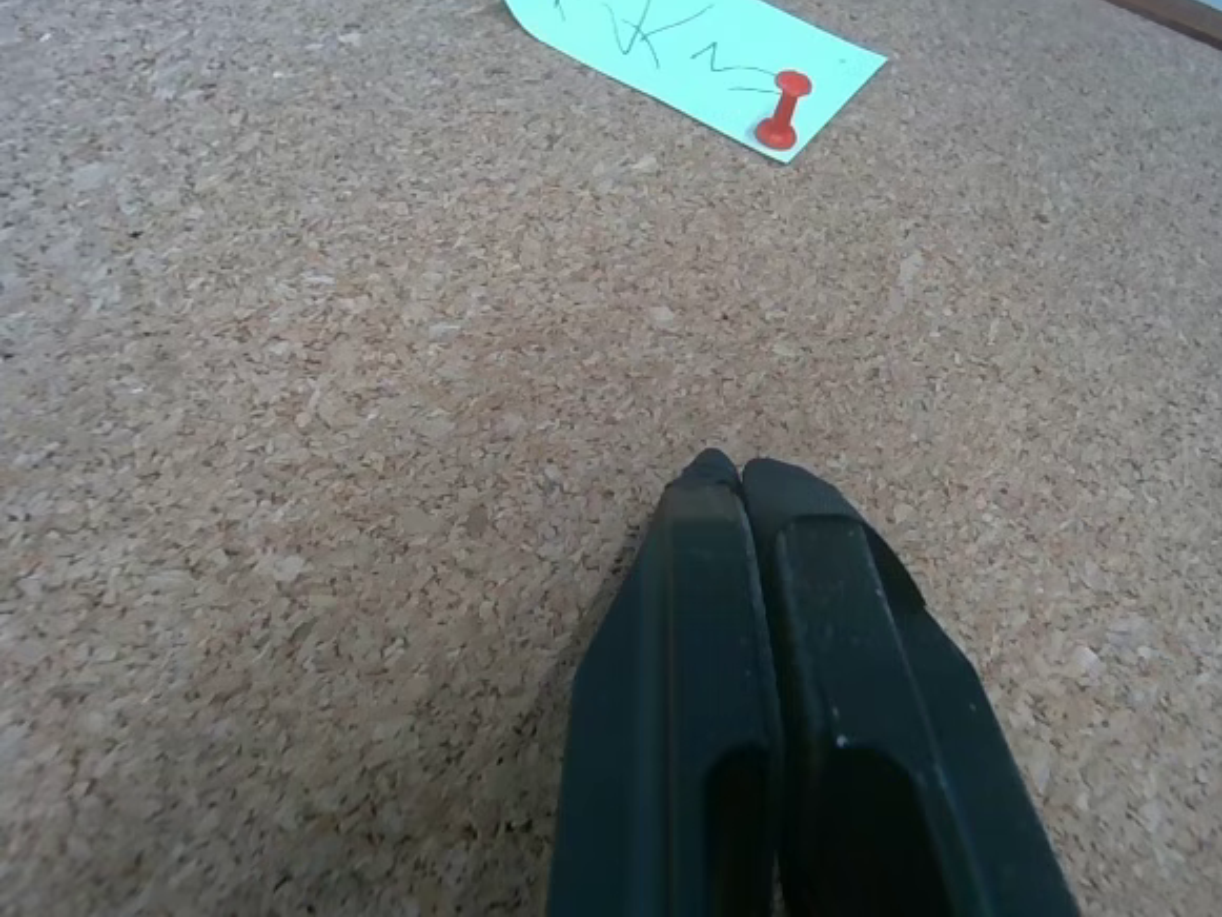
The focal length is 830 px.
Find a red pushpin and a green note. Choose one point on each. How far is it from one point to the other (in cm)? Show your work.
Red pushpin: at (781, 112), depth ≈ 15.2 cm
Green note: at (678, 30), depth ≈ 17.4 cm
Gap in the image plane ≈ 3.2 cm
Depth gap = 17.4 - 15.2 = 2.2 cm
Straight-line distance = sqrt(gap in the image plane^2 + depth gap^2) = sqrt(3.2^2 + 2.2^2) = 3.9 cm
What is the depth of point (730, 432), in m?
0.11
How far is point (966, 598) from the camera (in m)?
0.10
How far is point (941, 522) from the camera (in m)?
0.11
